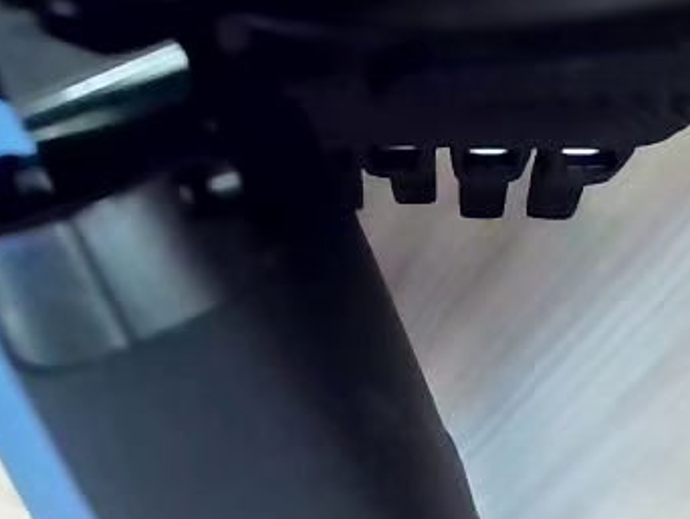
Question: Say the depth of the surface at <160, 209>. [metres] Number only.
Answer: 0.060

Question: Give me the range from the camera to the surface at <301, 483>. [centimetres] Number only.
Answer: 7.2

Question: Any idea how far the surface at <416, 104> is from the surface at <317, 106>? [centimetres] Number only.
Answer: 1.1

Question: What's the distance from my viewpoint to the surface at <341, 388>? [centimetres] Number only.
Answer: 7.1

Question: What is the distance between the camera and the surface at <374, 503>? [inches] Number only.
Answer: 2.9

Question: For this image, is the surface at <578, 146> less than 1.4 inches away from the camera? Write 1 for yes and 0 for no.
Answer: 0

